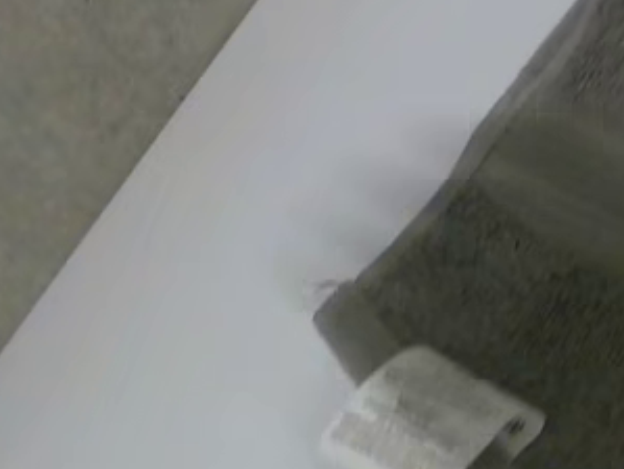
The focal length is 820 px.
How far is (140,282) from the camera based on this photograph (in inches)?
18.38

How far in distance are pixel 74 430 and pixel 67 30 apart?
0.28 metres

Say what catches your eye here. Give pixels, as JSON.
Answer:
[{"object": "white label", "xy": [424, 434]}]

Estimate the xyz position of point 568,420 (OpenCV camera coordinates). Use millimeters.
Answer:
(61, 44, 198)

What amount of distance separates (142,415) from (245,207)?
0.11 meters

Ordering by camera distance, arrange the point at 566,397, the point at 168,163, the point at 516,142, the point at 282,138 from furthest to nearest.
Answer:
1. the point at 168,163
2. the point at 282,138
3. the point at 516,142
4. the point at 566,397

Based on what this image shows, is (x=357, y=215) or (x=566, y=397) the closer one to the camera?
(x=566, y=397)

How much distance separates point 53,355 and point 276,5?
27.1cm

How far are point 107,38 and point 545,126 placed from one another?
0.39 m

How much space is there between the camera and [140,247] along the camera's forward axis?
0.50 metres

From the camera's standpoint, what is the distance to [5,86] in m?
0.56

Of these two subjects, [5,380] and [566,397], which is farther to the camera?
[5,380]

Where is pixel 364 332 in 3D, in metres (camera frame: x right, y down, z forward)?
(0.018, 0.032, 0.276)

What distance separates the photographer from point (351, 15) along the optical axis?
440mm

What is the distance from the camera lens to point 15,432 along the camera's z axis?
1.634 feet

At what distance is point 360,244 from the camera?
1.011 feet

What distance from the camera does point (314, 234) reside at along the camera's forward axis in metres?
0.34

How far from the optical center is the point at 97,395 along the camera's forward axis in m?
0.43
